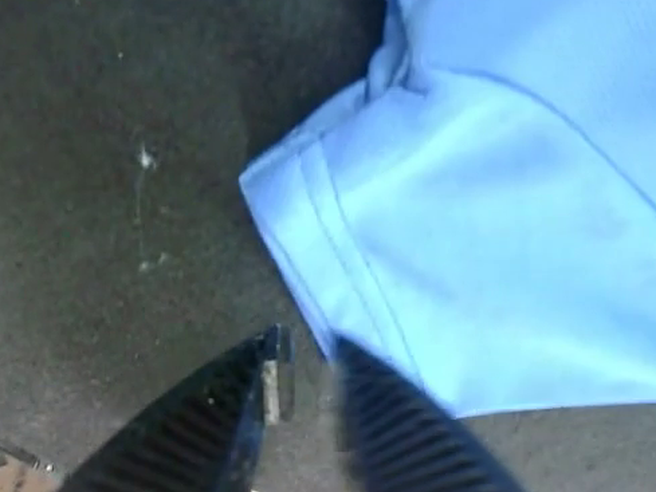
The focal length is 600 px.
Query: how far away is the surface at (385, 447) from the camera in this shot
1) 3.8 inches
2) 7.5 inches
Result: 1
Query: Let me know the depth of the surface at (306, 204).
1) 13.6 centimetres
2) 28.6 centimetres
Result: 1
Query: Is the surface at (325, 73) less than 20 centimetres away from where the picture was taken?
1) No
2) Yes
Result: 2
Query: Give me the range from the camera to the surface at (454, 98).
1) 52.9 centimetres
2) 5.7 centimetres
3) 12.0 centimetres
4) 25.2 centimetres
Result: 3
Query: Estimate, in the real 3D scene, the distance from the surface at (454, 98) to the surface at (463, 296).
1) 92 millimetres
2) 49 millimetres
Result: 2
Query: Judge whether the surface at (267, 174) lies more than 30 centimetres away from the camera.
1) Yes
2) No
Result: 2
